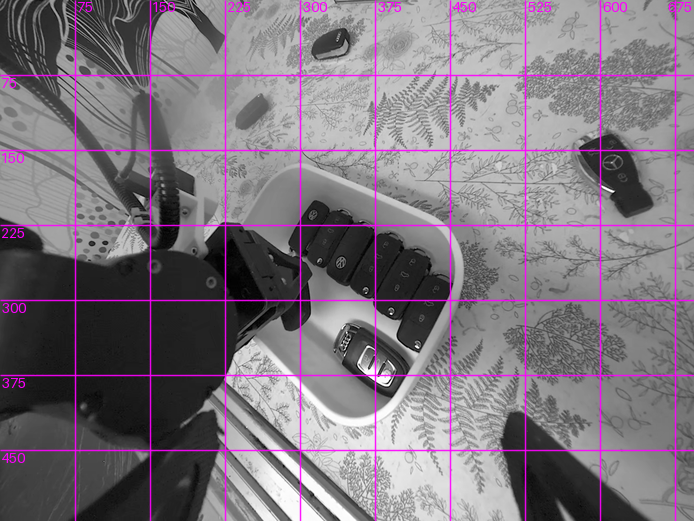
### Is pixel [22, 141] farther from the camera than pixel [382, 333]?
yes

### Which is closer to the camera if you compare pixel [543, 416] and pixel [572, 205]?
pixel [543, 416]

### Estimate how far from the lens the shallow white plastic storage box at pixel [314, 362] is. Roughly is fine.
I'd estimate 11 inches.

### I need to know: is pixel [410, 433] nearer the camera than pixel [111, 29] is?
yes

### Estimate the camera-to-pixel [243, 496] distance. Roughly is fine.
I'd estimate 12 inches.

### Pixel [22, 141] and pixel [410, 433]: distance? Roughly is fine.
That's roughly 30 inches.

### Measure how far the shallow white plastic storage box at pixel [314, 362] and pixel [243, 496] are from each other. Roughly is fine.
I'd say 6 inches.

